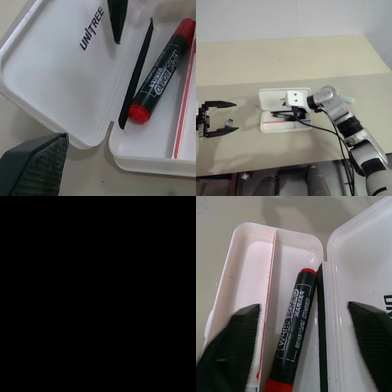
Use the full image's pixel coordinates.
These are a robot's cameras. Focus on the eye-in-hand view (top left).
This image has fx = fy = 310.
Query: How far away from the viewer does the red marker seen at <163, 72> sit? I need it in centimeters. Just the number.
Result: 25
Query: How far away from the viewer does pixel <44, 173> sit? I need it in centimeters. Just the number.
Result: 8
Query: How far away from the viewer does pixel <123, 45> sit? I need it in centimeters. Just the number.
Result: 28
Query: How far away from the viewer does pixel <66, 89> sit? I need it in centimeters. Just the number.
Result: 22
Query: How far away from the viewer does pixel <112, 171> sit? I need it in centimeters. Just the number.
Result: 22
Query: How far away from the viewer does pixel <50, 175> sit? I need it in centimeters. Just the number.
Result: 9
